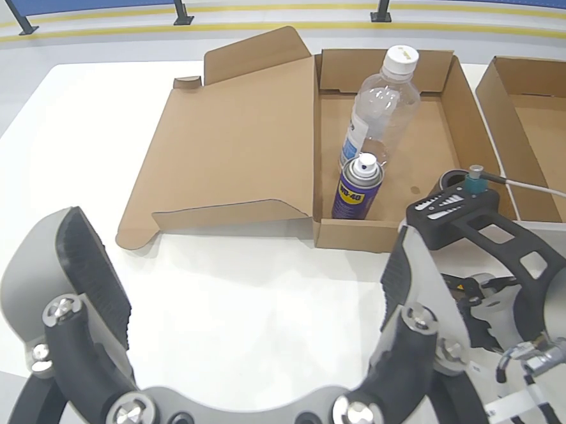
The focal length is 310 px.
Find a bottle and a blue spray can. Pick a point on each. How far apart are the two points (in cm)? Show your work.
Bottle: at (388, 100), depth ≈ 31.1 cm
Blue spray can: at (362, 175), depth ≈ 31.5 cm
Offset across the image ≈ 8.2 cm
Depth offset = 31.5 - 31.1 = 0.4 cm
Total distance = √(offset across the image² + depth offset²) = √(8.2² + 0.4²) = 8.2 cm
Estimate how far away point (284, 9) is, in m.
2.21
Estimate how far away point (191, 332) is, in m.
0.35
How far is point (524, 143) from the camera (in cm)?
36.5
